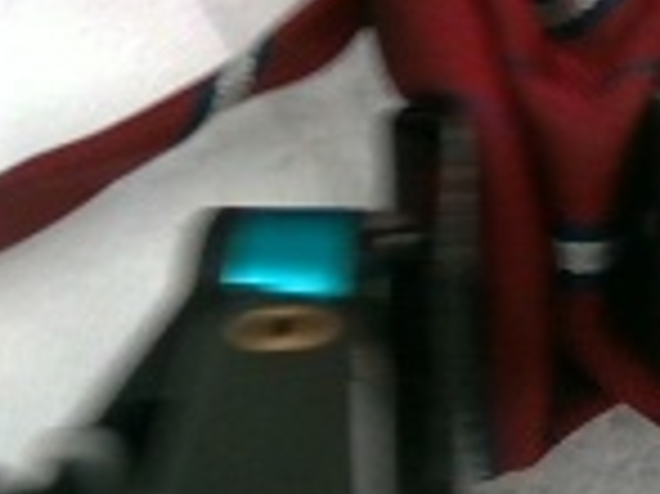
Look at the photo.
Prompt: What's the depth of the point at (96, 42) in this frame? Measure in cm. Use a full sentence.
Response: In camera coordinates, the point at (96, 42) has a depth of 12.7 cm.

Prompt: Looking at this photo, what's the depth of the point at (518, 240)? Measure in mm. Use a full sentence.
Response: Along the camera's viewing axis, the point at (518, 240) is 87 mm out.

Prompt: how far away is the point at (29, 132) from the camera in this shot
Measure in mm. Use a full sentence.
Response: In this image, the depth of the point at (29, 132) is roughly 126 mm.

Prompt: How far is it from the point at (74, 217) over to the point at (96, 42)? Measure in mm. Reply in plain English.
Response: Straight-line distance, the point at (74, 217) to the point at (96, 42): 22 mm.

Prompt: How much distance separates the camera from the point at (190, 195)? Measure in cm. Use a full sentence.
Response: The range from the camera to the point at (190, 195) is 12.1 cm.

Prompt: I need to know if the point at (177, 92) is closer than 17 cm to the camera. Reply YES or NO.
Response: YES

